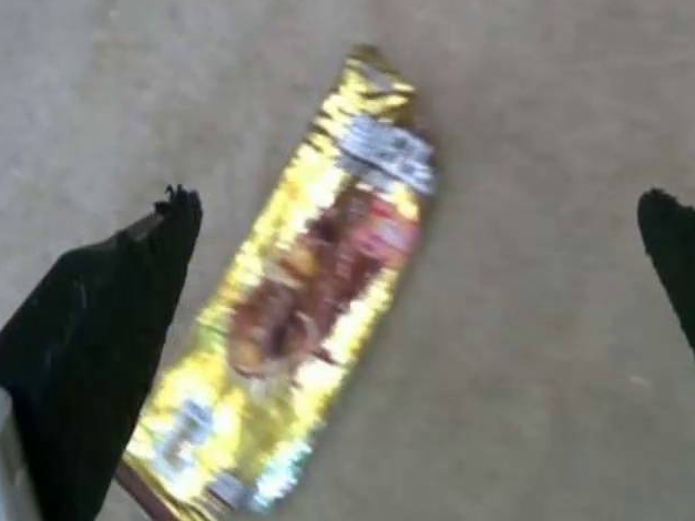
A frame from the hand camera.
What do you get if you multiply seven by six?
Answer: Forty-two.
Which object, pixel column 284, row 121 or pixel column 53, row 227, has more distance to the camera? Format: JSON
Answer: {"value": "pixel column 53, row 227"}
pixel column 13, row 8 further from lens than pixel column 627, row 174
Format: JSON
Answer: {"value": true}
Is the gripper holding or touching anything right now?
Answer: No, its fingers are open and don't appear to be gripping anything.
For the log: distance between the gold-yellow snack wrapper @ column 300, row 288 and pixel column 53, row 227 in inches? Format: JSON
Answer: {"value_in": 7.1}
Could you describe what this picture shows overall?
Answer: A shiny gold packet with a brown picture on its front lies on a plain greyish-brown surface. Dark gripper fingers show at the left and right edges, and the image is rather blurry.
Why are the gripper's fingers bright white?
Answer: They aren't; they're black.
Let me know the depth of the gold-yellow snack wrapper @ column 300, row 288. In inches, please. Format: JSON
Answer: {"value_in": 10.3}
